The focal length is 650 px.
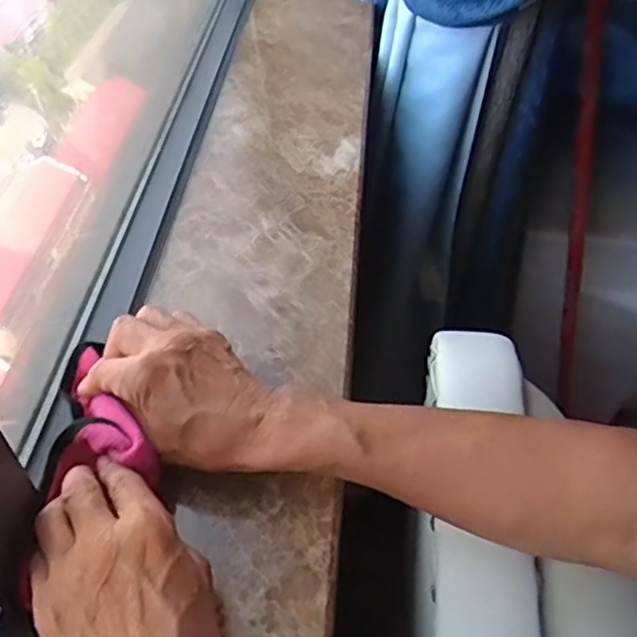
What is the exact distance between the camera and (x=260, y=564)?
0.38m

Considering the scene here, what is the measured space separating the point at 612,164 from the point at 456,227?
25.7 centimetres

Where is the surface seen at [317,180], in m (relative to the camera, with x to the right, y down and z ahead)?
(-0.002, -0.126, 0.580)

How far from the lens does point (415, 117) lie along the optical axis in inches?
28.56

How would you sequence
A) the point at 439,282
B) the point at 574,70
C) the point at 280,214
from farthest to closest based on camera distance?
the point at 439,282, the point at 574,70, the point at 280,214

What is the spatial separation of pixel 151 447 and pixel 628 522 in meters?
0.25

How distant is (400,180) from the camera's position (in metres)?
0.78

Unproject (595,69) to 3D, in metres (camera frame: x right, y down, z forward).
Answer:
(0.324, -0.293, 0.759)

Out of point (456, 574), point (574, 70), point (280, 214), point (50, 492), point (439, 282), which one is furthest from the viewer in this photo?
point (439, 282)

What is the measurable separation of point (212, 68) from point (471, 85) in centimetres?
27.3

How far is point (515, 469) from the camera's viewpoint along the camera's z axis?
1.154ft

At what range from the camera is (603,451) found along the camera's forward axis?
1.136 feet

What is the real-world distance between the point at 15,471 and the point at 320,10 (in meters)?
0.64

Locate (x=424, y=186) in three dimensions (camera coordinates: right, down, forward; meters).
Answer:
(0.126, -0.159, 0.775)

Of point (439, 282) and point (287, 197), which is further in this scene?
point (439, 282)

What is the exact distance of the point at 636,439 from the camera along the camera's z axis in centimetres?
34.9

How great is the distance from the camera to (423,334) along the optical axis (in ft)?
3.06

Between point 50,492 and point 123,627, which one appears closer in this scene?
point 123,627

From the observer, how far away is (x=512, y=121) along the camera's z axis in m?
0.70

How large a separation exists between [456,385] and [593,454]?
130 millimetres

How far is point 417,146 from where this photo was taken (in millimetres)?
746

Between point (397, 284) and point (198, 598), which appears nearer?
point (198, 598)

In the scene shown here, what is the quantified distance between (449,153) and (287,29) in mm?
236
